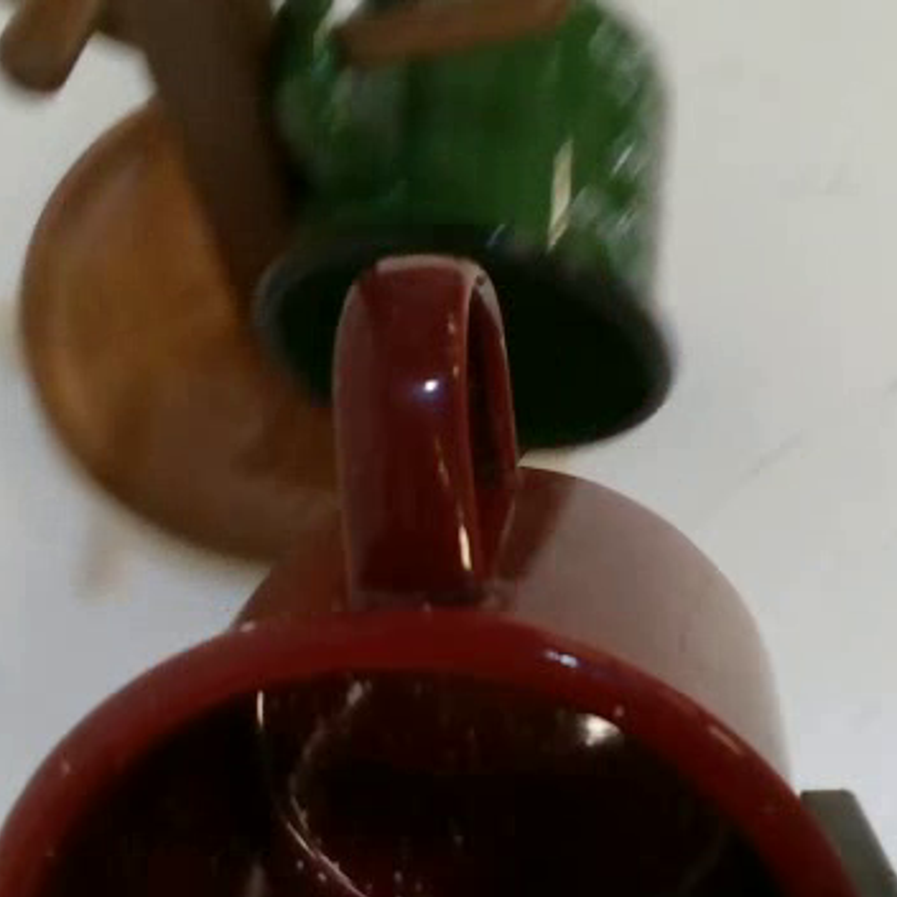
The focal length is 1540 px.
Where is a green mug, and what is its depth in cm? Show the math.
Location: (477, 128)
Opposite edges: (304, 222), (656, 222)
Size in pixels = 656 - 304 = 352 px
Real size ≈ 7.2 cm
Distance from the camera = focal length × real size / size in pixels = 1540 × 7.2 / 352 = 31.5 cm
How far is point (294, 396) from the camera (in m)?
0.42
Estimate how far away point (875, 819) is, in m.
0.40
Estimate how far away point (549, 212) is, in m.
0.30
